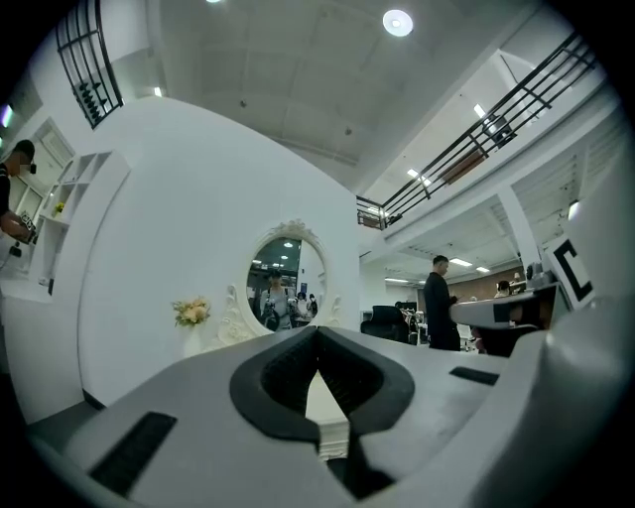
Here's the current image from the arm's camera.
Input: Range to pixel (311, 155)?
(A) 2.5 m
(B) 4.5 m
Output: B
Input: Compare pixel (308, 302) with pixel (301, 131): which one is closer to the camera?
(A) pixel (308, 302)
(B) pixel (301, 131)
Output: A
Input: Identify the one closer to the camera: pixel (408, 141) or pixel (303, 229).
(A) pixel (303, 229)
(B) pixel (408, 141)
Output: A
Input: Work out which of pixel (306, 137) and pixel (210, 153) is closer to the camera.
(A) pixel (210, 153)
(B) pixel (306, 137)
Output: A
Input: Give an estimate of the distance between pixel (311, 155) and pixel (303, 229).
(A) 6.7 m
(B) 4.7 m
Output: B
